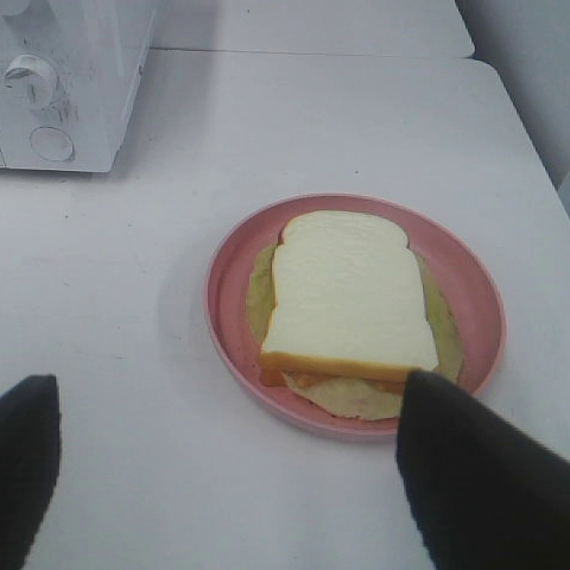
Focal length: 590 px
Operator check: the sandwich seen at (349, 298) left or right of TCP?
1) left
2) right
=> 2
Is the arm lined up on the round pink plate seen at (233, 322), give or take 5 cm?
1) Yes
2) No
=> 2
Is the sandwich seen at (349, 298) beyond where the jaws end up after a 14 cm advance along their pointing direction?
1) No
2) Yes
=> 2
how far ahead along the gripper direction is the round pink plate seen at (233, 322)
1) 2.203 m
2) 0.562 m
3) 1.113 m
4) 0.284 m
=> 4
